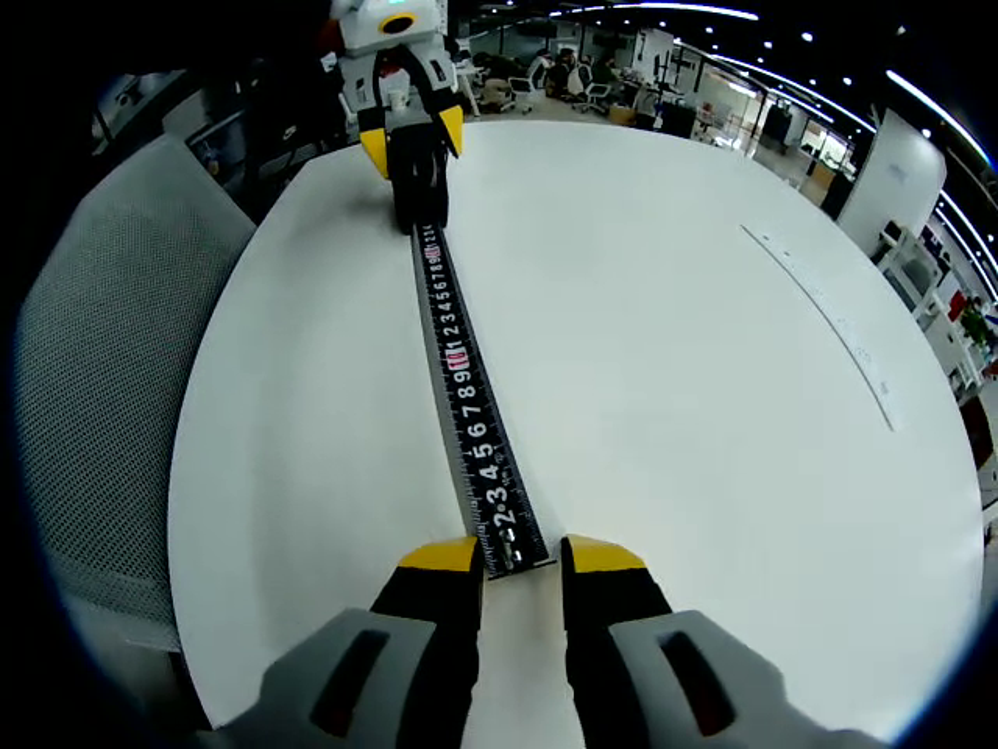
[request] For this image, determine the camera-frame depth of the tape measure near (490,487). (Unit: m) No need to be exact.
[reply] 0.13 meters
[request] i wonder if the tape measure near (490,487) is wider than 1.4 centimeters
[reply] yes
